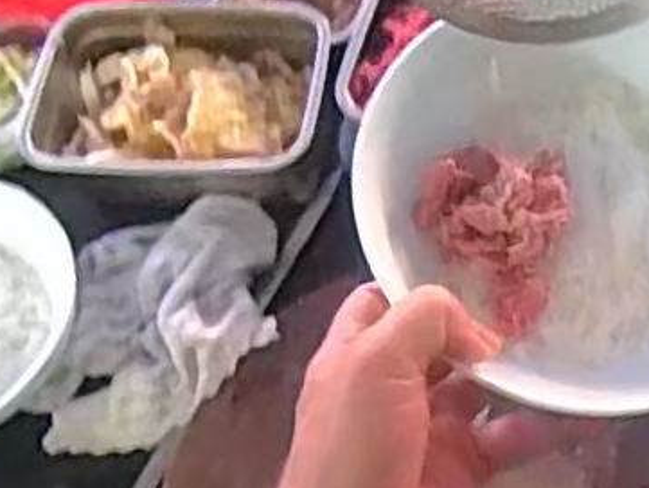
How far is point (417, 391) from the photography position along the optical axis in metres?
0.38

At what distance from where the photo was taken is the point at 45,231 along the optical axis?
87.3cm

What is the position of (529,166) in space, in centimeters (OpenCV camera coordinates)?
(8.6, -3.3, 44.7)

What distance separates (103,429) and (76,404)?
29 mm

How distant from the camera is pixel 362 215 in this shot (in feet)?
1.42

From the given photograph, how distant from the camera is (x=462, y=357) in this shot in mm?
401

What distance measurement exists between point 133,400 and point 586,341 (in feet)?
1.35

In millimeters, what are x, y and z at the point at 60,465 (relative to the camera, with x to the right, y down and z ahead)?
(-169, 148, 794)

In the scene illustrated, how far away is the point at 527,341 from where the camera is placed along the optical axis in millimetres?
458

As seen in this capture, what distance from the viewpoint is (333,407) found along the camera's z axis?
38.5 cm

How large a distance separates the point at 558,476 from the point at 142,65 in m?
0.43

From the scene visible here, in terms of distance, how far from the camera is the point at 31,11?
0.90 metres

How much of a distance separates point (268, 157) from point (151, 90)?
98mm

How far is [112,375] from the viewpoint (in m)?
0.81

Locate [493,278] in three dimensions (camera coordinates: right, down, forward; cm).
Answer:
(7.1, 1.5, 45.0)

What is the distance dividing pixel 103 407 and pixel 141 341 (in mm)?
56

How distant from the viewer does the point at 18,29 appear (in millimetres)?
909
